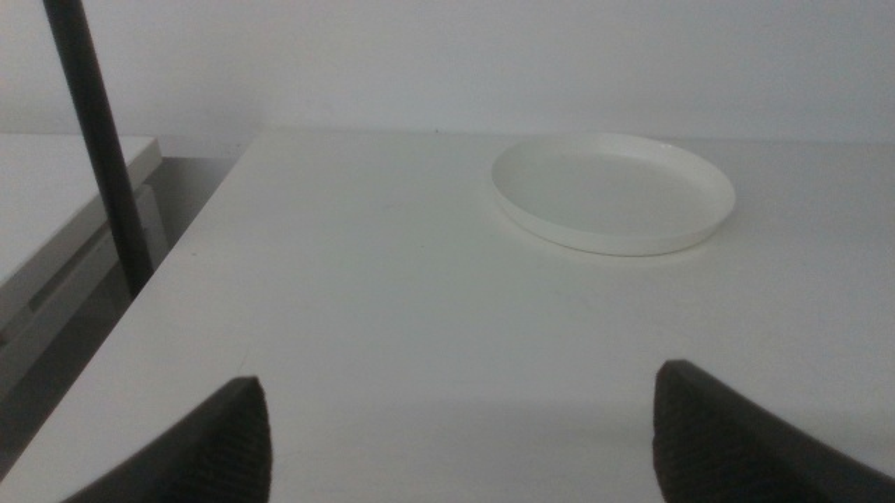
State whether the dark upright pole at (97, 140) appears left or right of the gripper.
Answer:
left
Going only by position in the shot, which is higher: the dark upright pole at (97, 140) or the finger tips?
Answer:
the dark upright pole at (97, 140)
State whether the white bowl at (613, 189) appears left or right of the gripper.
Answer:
right
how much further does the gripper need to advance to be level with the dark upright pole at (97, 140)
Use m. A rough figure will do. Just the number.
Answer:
0.29
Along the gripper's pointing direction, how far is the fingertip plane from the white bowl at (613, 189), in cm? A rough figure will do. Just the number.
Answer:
40
